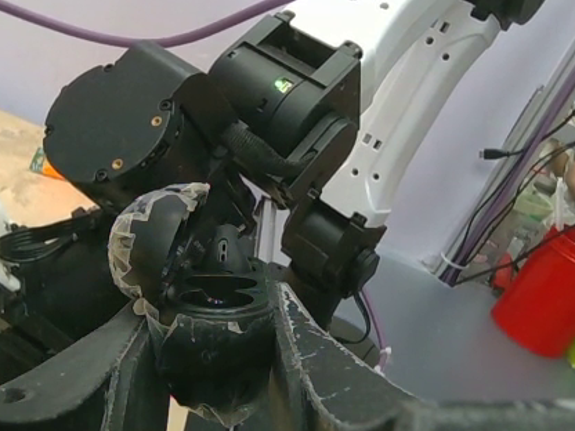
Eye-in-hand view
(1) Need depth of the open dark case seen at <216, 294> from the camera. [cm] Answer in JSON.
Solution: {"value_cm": 11.3}
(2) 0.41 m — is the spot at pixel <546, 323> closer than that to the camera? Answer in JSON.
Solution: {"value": false}
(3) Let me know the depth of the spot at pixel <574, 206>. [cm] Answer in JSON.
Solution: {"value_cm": 77.7}
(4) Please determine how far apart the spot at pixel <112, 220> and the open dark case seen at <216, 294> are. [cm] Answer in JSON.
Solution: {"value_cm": 16.5}
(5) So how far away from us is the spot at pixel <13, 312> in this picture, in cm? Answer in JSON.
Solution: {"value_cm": 23.1}
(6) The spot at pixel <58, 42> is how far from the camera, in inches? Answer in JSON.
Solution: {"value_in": 28.5}
